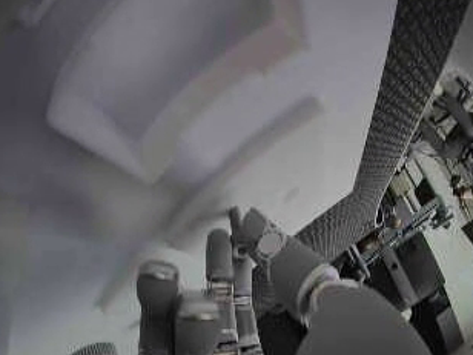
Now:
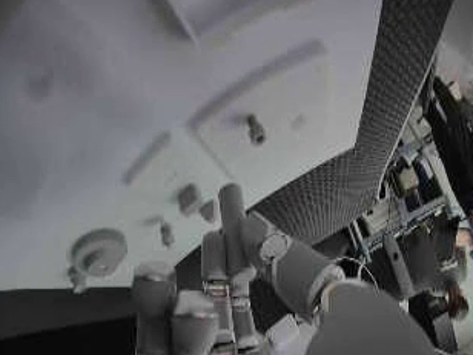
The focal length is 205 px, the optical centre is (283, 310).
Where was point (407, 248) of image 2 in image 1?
[406, 256]
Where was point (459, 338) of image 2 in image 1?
[465, 331]
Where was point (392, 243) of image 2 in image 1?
[390, 254]
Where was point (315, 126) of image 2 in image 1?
[311, 189]
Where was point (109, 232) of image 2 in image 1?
[100, 346]
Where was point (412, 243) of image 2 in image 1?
[410, 250]
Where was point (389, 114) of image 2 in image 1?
[389, 150]
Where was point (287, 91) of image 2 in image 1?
[277, 166]
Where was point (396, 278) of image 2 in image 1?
[397, 288]
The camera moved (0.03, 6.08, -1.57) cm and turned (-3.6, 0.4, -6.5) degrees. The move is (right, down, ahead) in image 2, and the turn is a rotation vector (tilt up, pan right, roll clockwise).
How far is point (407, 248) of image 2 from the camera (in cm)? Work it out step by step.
Same point in image 1: (406, 256)
Lens distortion: too large to triangulate
Depth ≈ 113.7 cm
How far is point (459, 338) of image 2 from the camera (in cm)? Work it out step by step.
Same point in image 1: (465, 331)
Lens distortion: too large to triangulate
Depth ≈ 250.3 cm
